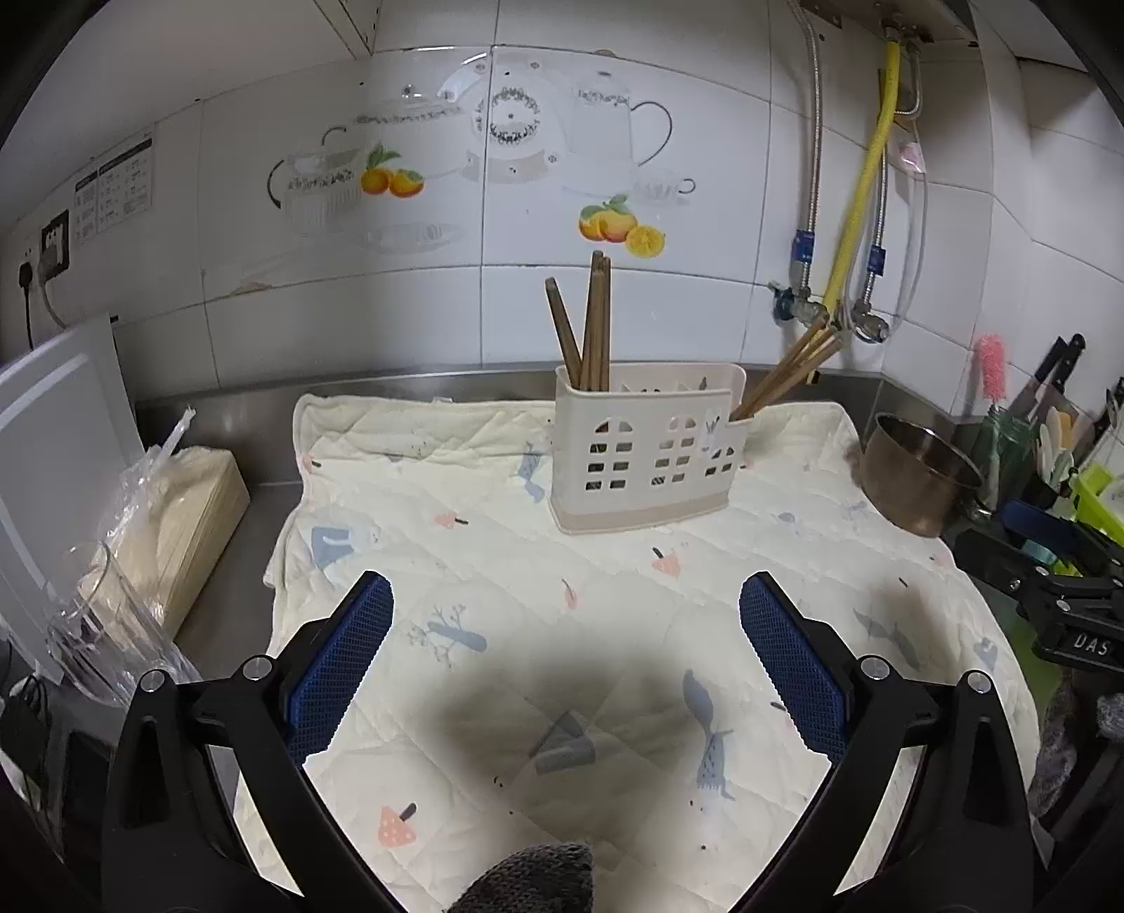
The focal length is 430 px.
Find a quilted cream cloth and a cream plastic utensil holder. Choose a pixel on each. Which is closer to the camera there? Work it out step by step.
Quilted cream cloth: pixel (556, 686), depth ≈ 26.1 cm
Cream plastic utensil holder: pixel (650, 451), depth ≈ 37.0 cm
Compare the depths: 26.1 < 37.0
Closer to the camera: quilted cream cloth
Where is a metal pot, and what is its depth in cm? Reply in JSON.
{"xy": [915, 477], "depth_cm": 38.0}
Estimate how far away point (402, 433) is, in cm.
42.4
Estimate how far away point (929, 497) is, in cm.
37.1
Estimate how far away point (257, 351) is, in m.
0.387
